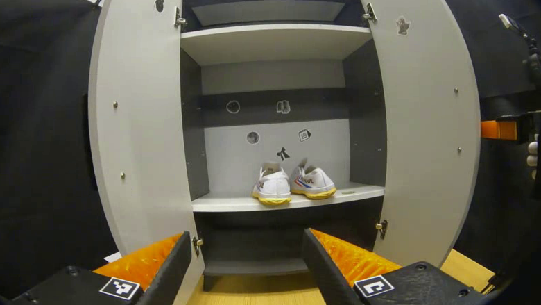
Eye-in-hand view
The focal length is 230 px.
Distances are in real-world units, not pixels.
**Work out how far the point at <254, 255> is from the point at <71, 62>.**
108.1 cm

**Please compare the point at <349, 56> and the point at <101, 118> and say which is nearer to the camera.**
the point at <101, 118>

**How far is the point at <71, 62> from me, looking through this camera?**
54.3 cm

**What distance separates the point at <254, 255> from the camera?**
65.7 cm

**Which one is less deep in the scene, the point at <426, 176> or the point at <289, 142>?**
the point at <426, 176>

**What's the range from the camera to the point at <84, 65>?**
61.5 cm

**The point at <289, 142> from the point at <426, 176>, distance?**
45.2 cm

